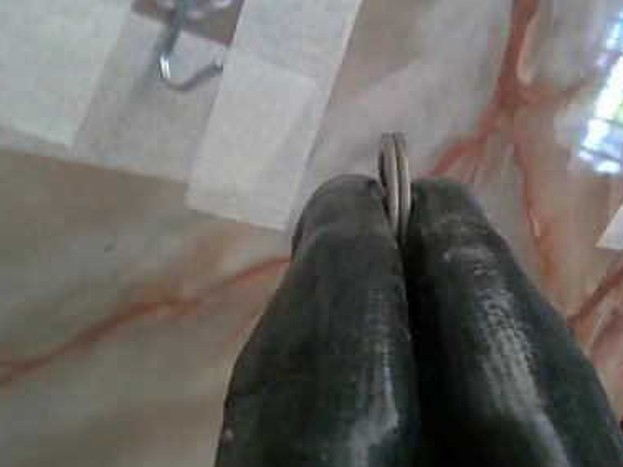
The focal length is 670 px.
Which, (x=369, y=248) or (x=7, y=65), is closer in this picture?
(x=369, y=248)

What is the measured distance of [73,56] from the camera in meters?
0.14

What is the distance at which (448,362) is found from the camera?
63 mm

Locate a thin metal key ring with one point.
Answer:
(394, 180)

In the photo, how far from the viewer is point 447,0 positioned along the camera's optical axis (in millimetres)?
204

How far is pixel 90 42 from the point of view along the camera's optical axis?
0.453 feet

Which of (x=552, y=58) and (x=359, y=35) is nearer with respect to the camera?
(x=359, y=35)

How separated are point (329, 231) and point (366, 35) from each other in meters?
0.13

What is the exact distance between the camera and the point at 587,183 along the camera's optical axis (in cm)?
33.4

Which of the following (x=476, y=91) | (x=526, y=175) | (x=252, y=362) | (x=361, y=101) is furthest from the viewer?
(x=526, y=175)

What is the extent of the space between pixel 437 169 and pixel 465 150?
15 mm

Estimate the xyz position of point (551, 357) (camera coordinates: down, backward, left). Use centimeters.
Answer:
(1.1, -6.1, -2.2)

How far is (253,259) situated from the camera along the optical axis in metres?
0.20

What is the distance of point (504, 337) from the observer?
0.203ft

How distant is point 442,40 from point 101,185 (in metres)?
0.12

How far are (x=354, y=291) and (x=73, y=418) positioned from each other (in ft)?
0.50

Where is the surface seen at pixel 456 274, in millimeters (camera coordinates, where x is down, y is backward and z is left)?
(4, -69, -15)

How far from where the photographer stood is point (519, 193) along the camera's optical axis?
30.0cm
